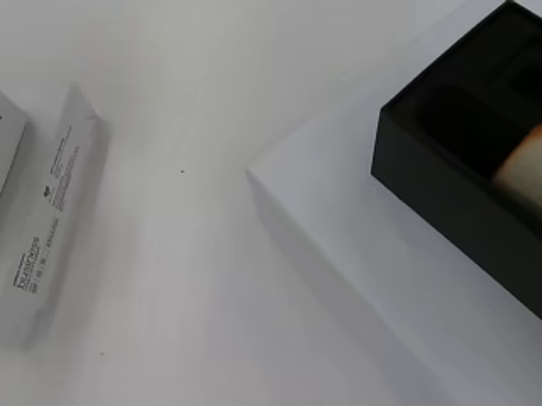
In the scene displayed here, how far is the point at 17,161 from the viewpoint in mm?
407

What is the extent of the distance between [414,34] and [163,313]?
343 mm

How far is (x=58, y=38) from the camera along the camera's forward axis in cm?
53.5

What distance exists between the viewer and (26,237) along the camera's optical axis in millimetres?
390

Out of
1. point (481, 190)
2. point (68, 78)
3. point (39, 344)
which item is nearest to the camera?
point (481, 190)

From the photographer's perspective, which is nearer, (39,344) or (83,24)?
(39,344)

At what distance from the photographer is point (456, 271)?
11.53 inches

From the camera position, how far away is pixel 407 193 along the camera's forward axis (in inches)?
11.81

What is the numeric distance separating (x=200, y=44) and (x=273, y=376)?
12.75 inches

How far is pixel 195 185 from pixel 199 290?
95 mm

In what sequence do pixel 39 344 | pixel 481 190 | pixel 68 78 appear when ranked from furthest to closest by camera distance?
pixel 68 78 > pixel 39 344 > pixel 481 190

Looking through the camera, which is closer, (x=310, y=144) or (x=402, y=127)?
(x=402, y=127)

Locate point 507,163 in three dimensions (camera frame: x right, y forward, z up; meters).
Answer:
(0.105, 0.232, 0.018)

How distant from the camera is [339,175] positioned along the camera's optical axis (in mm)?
325

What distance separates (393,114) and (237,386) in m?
0.236

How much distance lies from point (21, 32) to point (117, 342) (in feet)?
1.148

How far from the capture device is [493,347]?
0.275 m

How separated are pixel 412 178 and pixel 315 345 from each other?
0.167m

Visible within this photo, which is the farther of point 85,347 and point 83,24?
point 83,24

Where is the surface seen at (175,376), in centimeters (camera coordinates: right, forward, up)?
(-7.4, 39.0, -13.1)

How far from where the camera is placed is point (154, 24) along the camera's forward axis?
1.740ft

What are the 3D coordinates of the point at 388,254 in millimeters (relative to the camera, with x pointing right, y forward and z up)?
(67, 301, -30)

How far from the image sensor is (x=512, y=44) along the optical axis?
0.271 metres
